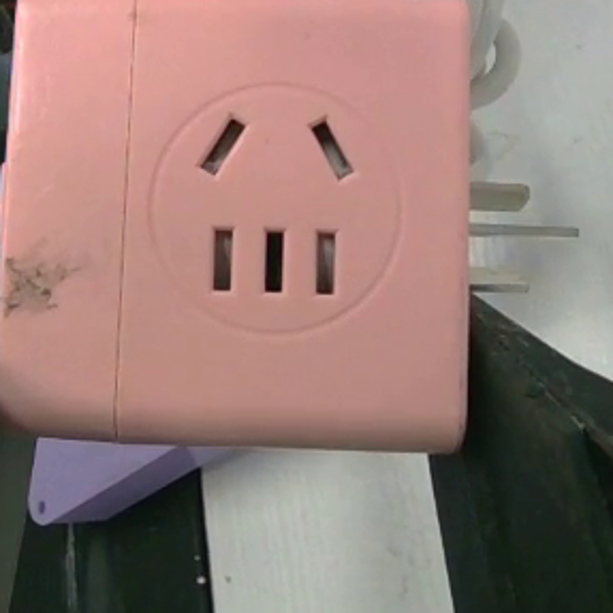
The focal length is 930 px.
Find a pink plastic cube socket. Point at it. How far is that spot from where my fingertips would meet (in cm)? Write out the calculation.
Where the fingertips would meet: pixel (228, 307), depth ≈ 14.9 cm
Pink plastic cube socket: pixel (231, 285), depth ≈ 11.2 cm
Ahead = object depth − fingertip depth = 11.2 − 14.9 = -3.7 cm
Right of the fingertips ≈ 0.1 cm
Down from the fingertips ≈ -0.7 cm
Straight-line distance = √(ahead² + right² + down²) = √((-3.7)² + 0.1² + (-0.7)²) = 3.8 cm
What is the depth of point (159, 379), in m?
0.111
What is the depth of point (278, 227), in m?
0.113
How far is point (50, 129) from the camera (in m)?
0.115
